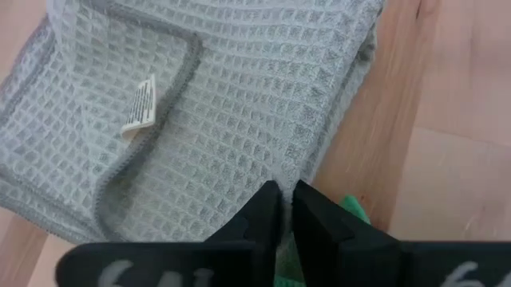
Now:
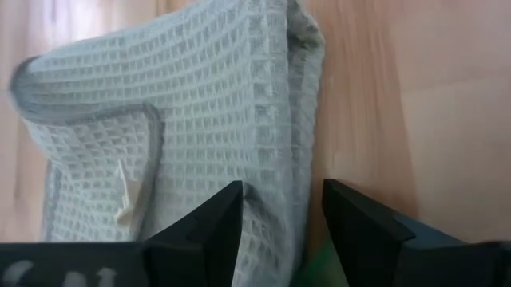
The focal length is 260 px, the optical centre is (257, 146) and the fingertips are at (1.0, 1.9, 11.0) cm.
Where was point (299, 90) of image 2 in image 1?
[343, 88]
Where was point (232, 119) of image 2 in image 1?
[269, 85]
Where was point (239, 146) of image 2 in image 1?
[269, 112]
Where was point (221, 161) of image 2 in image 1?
[245, 118]
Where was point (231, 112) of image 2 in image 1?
[269, 78]
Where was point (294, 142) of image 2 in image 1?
[324, 129]
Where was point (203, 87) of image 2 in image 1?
[252, 44]
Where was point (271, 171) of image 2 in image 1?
[299, 148]
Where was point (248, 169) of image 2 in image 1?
[272, 136]
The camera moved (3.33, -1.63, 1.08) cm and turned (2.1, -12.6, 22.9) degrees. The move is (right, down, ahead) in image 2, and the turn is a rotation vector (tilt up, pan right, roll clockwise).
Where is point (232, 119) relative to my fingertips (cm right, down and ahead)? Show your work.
In image 1: (269, 85)
Lens distortion: small
With the camera's turn undone = (269, 85) rotated by (-2.1, 12.6, -22.9) degrees = (302, 82)
Shift in x = 302 − 232 = 70 px
Pixels from centre = 302 − 257 = 45 px
Depth = (focal length × move right − pixels from centre × move ahead) / shift = (260 × 3.33 − 45 × 1.08) / 70 = (865.8 − 48.6) / 70 = 817.2 / 70 = 11.7 cm
Right of the camera = (x − centre x) × depth / focal length = (232 − 257) × 11.7 / 260 = -1.1 cm
Down from the camera = (y − centre y) × depth / focal length = (119 − 146) × 11.7 / 260 = -1.2 cm
From the fingertips = (right, down, depth) − fingertips = (-1.1, -1.2, 11.7) − (1.0, 1.9, 11.0) = (-2.1, -3.1, 0.7) cm
Between the fingers? no
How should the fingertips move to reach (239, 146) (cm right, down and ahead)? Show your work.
In image 1: (269, 112)
Lens distortion: small
With the camera's turn undone = (269, 112) rotated by (-2.1, 12.6, -22.9) degrees = (313, 107)
Shift in x = 313 − 239 = 74 px
Pixels from centre = 313 − 257 = 56 px
Depth = (focal length × move right − pixels from centre × move ahead) / shift = (260 × 3.33 − 56 × 1.08) / 74 = (865.8 − 60.48) / 74 = 805.32 / 74 = 10.9 cm
Right of the camera = (x − centre x) × depth / focal length = (239 − 257) × 10.9 / 260 = -0.8 cm
Down from the camera = (y − centre y) × depth / focal length = (146 − 146) × 10.9 / 260 = 0.0 cm
From the fingertips = (right, down, depth) − fingertips = (-0.8, 0.0, 10.9) − (1.0, 1.9, 11.0) = (-1.8, -1.9, -0.1) cm
Between the fingers? no
